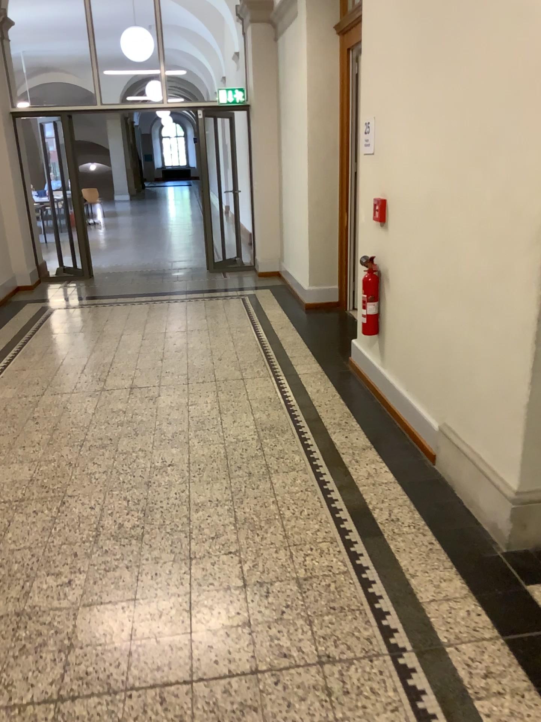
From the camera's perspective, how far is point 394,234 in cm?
351

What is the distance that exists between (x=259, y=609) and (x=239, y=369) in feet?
8.25

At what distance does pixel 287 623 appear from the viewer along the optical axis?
6.72 feet

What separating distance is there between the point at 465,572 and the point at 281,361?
2610 mm

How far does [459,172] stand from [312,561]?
1.75 metres

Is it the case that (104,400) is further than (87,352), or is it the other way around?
(87,352)

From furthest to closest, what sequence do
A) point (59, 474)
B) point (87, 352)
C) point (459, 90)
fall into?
point (87, 352), point (59, 474), point (459, 90)

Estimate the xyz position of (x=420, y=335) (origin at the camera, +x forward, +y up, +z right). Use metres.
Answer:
(3.22, 0.09, 0.81)

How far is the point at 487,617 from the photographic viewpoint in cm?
202

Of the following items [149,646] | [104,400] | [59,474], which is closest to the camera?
[149,646]

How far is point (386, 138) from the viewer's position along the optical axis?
3.53 metres

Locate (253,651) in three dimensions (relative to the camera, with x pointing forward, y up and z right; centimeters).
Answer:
(193, -96, -5)

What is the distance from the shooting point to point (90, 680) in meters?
1.85

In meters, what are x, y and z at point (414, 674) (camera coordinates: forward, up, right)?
(1.82, -0.98, 0.44)

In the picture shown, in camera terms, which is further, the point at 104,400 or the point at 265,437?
the point at 104,400

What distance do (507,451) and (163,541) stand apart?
56.9 inches

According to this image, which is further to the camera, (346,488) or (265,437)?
(265,437)

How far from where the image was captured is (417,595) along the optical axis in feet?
7.02

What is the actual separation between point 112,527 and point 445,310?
5.98 feet

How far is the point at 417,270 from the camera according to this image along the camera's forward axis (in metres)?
3.18

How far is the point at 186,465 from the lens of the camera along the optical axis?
3145 mm

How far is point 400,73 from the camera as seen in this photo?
3174 millimetres

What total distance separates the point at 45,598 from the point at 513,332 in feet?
6.57
